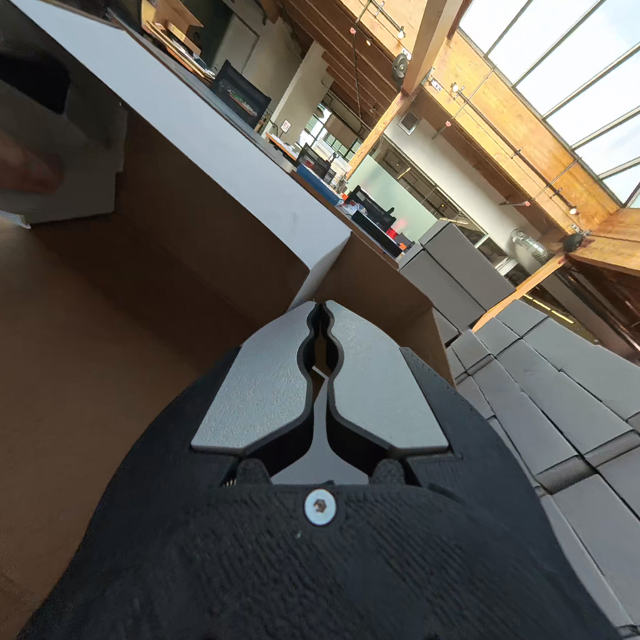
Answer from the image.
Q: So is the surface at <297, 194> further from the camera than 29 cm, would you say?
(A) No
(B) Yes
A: (A) No
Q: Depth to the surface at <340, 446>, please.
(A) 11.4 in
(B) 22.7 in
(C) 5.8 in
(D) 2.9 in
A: (D) 2.9 in
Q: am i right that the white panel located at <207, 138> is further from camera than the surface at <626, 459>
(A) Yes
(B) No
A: (B) No
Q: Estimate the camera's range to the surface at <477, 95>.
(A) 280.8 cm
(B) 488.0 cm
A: (B) 488.0 cm
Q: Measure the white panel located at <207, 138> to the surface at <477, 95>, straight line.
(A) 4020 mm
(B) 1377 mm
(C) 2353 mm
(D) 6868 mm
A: (D) 6868 mm
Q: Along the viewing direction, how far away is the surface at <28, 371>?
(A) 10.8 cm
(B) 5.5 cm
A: (A) 10.8 cm
